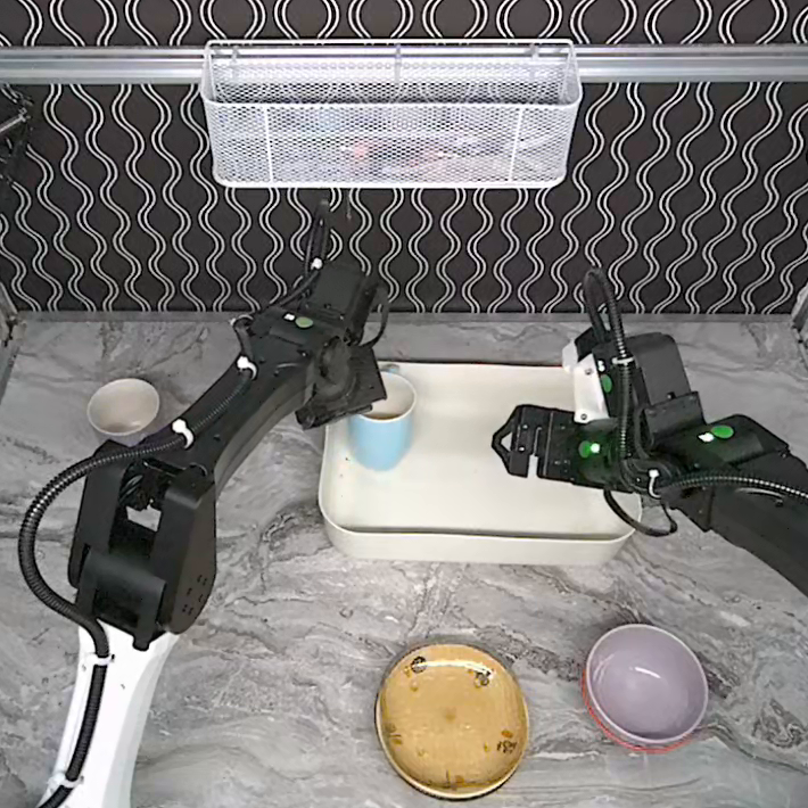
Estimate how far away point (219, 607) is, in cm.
94.8
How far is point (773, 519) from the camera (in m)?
0.553
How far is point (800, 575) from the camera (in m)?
0.544
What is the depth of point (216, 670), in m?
0.905
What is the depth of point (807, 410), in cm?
112.3
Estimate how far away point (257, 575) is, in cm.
97.5
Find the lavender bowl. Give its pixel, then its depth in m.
(645, 684), 0.857 m
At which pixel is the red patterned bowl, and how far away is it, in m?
(608, 730), 0.803 m
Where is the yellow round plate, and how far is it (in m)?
(453, 720), 0.847 m
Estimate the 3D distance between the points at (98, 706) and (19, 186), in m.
0.746
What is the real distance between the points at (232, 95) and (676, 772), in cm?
84.9
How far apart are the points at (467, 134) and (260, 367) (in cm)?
43.3
